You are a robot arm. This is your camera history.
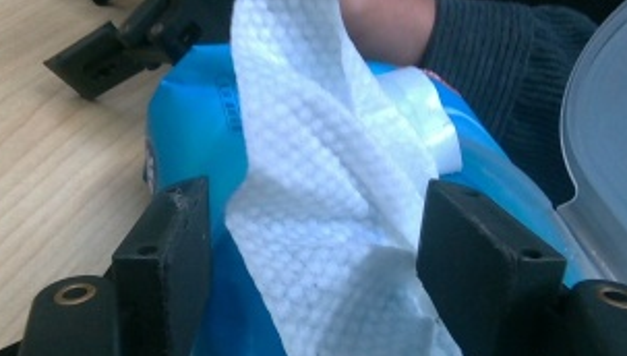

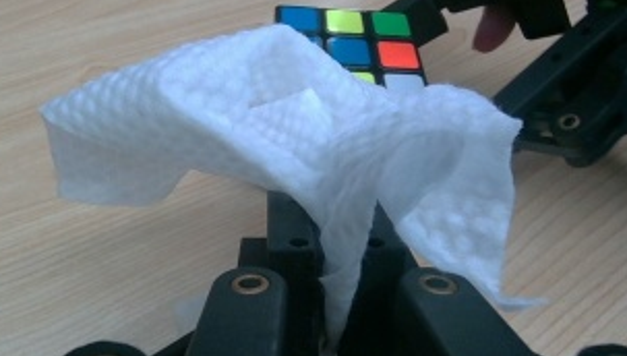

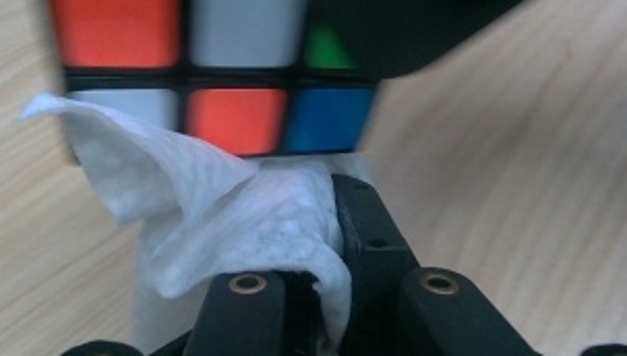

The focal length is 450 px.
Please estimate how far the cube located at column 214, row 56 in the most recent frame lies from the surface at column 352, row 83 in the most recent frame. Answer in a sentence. The actual distance between the cube located at column 214, row 56 in the most recent frame and the surface at column 352, row 83 in the most recent frame is close to 0.025 meters.
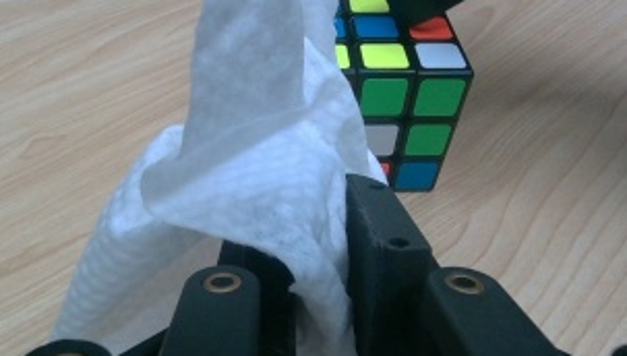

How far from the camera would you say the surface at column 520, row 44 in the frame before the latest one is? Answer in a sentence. The distance from the camera to the surface at column 520, row 44 in the frame before the latest one is 0.246 meters.
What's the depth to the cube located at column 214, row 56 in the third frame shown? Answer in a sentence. The z-distance from the camera to the cube located at column 214, row 56 in the third frame shown is 0.069 meters.
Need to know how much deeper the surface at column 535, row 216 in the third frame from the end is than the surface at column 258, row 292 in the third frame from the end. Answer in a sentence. Subtracting the depth of the surface at column 258, row 292 in the third frame from the end from that of the surface at column 535, row 216 in the third frame from the end gives 0.144 meters.
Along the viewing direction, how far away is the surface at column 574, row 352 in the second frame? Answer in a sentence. The distance between the lens and the surface at column 574, row 352 in the second frame is 0.174 meters.
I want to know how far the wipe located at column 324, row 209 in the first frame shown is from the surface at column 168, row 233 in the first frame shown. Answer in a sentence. The distance of the wipe located at column 324, row 209 in the first frame shown from the surface at column 168, row 233 in the first frame shown is about 0.050 meters.
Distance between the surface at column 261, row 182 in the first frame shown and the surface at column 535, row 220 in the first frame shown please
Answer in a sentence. Between the surface at column 261, row 182 in the first frame shown and the surface at column 535, row 220 in the first frame shown, the distance is 0.085 meters.
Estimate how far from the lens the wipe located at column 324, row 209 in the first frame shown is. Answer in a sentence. The estimated depth of the wipe located at column 324, row 209 in the first frame shown from the camera is 0.117 meters.
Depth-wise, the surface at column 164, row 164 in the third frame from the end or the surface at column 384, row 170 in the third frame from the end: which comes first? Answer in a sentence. When the surface at column 164, row 164 in the third frame from the end and the surface at column 384, row 170 in the third frame from the end are compared by distance to the camera, the closer is the surface at column 384, row 170 in the third frame from the end.
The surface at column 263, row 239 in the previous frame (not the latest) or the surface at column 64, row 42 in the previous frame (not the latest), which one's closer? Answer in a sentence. Comparing the surface at column 64, row 42 in the previous frame (not the latest) with the surface at column 263, row 239 in the previous frame (not the latest), the nearer to the camera is the surface at column 64, row 42 in the previous frame (not the latest).
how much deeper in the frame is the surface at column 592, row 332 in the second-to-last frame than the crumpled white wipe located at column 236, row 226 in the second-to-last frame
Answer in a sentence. The distance from the camera to the surface at column 592, row 332 in the second-to-last frame exceeds that to the crumpled white wipe located at column 236, row 226 in the second-to-last frame by 0.057 meters.
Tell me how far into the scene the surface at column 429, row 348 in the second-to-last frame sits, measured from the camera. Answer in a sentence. The surface at column 429, row 348 in the second-to-last frame sits 0.061 meters from the camera.
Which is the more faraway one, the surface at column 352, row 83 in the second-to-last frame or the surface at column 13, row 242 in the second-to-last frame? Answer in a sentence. Of the two, the surface at column 352, row 83 in the second-to-last frame and the surface at column 13, row 242 in the second-to-last frame, the farther is the surface at column 13, row 242 in the second-to-last frame.
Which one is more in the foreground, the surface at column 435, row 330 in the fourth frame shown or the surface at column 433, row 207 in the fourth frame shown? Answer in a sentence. Between the surface at column 433, row 207 in the fourth frame shown and the surface at column 435, row 330 in the fourth frame shown, the nearer to the camera turns out to be the surface at column 435, row 330 in the fourth frame shown.
